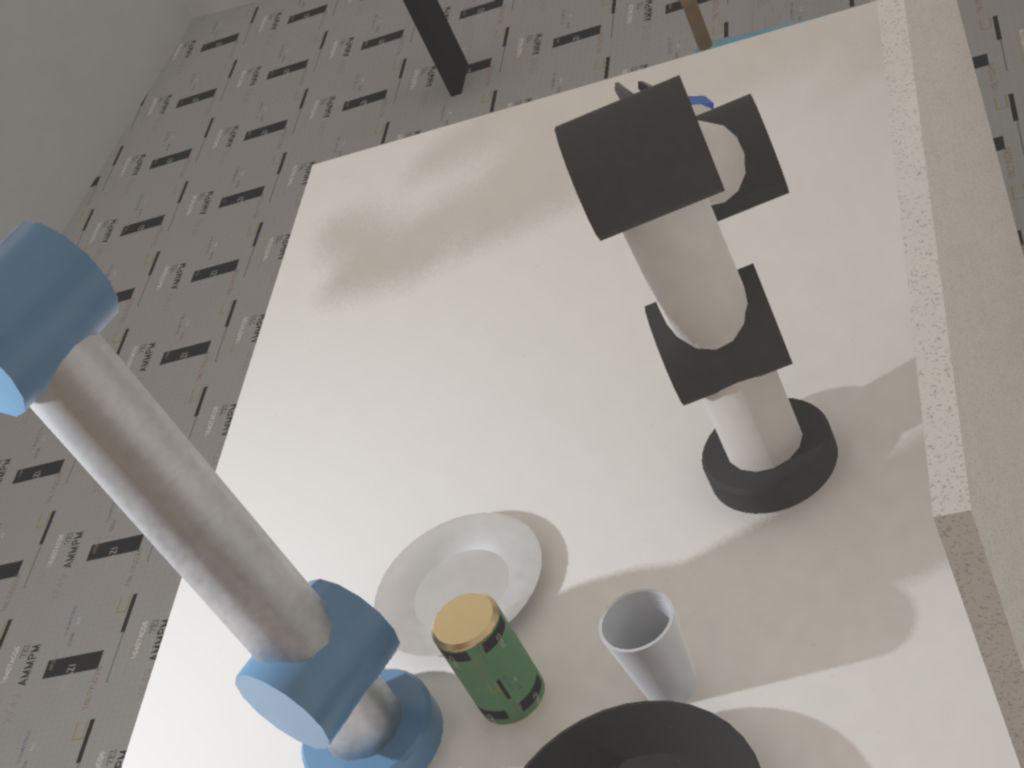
[request] Is distance camera to the cup @ (656, 660) smaller than 70 centimetres?
[reply] No
[request] Which lies at a shorter distance from the camera: the plate @ (455, 570) or the can @ (488, 658)?
[reply] The can
[request] How far does the camera sit from the surface at (633, 676)? A rough figure will do. Don't use digits.
[reply] One hundred forty-nine centimetres
[request] Measure how far the plate @ (455, 570) and the cup @ (656, 660) are from each other. A rough figure will do. Don't use digits.
[reply] Thirty-four centimetres
